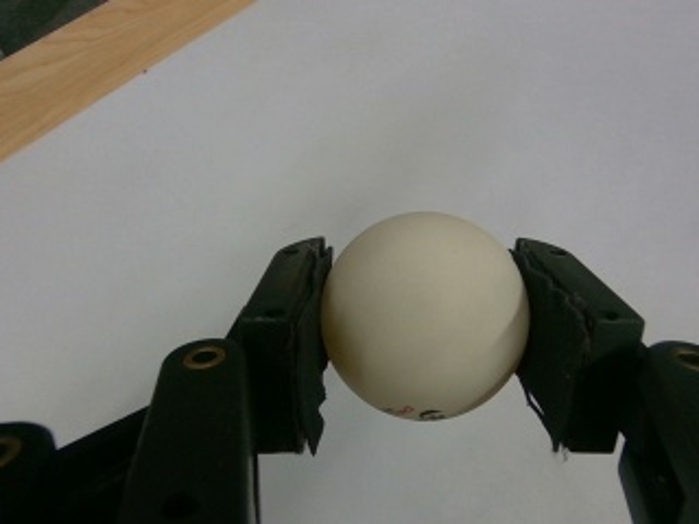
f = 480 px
The distance from the camera to the cream ball at (424,315) is 3 inches.
The distance from the camera to the spot at pixel (22,31) is 47 inches.
The distance from the camera to the spot at pixel (523,36) is 12 inches.
The distance from the camera to the spot at pixel (169,40) is 13 inches.
The distance from the camera to the spot at pixel (693,114) is 11 inches.
